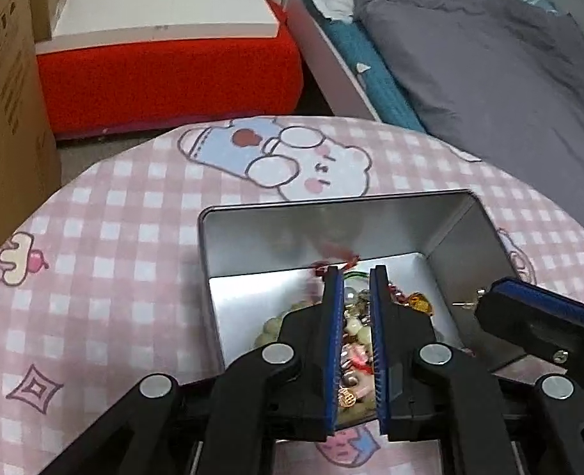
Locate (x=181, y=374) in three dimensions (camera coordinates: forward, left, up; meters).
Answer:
(0.182, 0.055, -0.068)

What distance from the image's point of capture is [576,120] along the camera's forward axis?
0.81m

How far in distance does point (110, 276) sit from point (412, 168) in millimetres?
225

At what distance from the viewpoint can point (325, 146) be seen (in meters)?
0.28

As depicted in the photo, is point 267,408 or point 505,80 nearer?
point 267,408

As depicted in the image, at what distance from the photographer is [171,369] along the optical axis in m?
0.18

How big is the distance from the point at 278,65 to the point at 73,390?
1032 millimetres

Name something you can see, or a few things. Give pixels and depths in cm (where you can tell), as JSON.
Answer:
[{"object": "grey quilt", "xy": [513, 91], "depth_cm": 81.1}, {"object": "grey pearl", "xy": [350, 296]}, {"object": "open silver tin", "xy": [328, 207], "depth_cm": 17.5}, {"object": "round pink checked table", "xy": [97, 245], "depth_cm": 20.7}]

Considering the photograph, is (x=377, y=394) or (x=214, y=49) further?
(x=214, y=49)

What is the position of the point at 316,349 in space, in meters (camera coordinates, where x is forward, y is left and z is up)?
(0.090, -0.005, -0.026)

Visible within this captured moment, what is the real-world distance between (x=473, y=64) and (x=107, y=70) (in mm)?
927

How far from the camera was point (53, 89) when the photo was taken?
2.768ft

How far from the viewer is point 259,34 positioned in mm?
974

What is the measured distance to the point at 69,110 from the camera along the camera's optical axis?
916 millimetres

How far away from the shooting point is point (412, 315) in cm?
9.5

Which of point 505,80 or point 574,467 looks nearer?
point 574,467

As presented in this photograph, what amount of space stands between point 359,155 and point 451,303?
0.13 metres

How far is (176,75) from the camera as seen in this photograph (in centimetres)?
95.1
